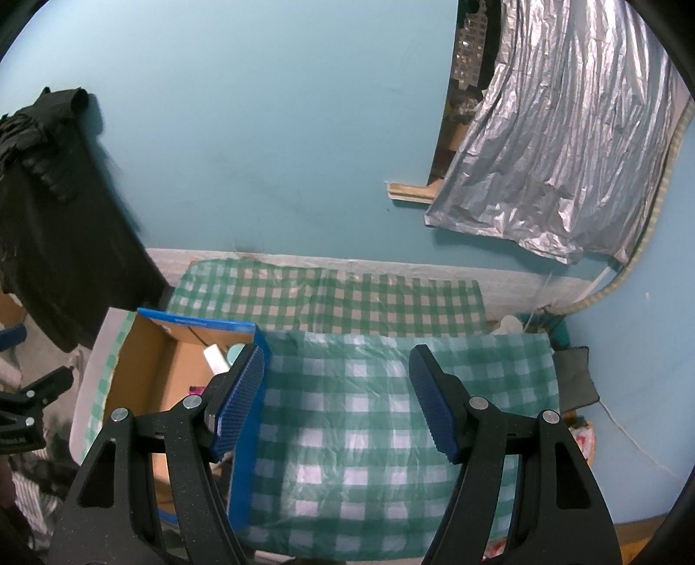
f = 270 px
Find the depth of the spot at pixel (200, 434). The spot at pixel (200, 434) is at a depth of 65 millimeters.
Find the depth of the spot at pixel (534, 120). The spot at pixel (534, 120) is at a depth of 404 millimeters.
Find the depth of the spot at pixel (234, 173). The spot at pixel (234, 173) is at a depth of 678 millimeters.
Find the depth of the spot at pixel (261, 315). The spot at pixel (261, 315) is at a depth of 876 millimeters.
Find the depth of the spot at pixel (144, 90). The spot at pixel (144, 90) is at a depth of 436 millimeters.
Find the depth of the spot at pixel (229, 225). The spot at pixel (229, 225) is at a depth of 849 millimeters.
